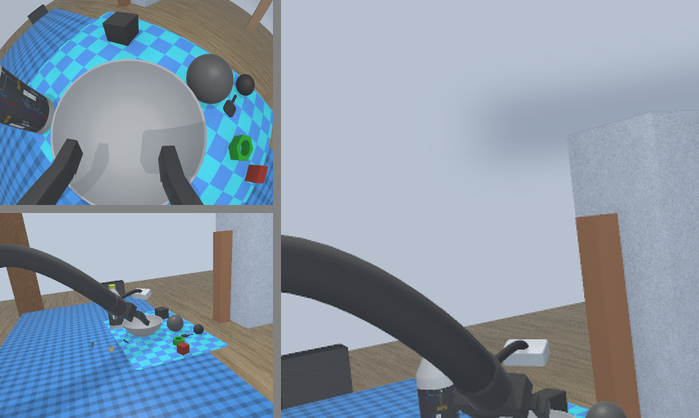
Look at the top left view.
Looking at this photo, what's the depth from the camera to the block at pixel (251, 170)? Around 10.9 cm.
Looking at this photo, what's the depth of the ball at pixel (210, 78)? Around 11.3 cm.
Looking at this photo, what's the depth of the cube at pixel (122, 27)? Around 17.0 cm.
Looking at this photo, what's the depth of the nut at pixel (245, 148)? Around 12.6 cm.
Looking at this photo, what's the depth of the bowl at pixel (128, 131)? Around 15.3 cm.
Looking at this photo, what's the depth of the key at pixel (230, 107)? Around 15.7 cm.
